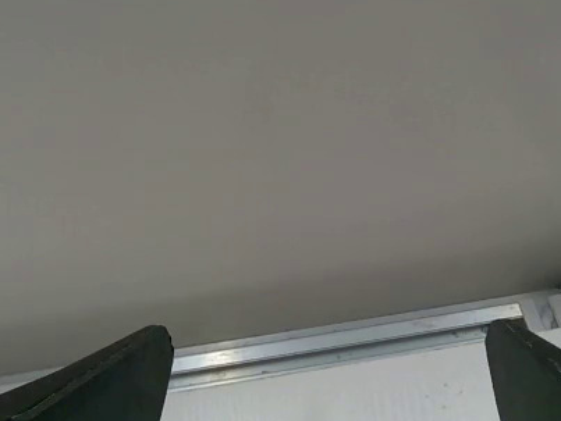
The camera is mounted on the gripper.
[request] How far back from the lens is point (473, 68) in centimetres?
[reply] about 21.6 centimetres
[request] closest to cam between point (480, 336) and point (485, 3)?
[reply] point (485, 3)
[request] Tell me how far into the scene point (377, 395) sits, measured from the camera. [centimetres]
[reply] about 27.3 centimetres
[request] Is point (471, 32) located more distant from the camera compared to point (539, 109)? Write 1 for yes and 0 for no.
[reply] 0
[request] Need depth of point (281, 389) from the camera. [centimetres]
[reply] about 28.2 centimetres
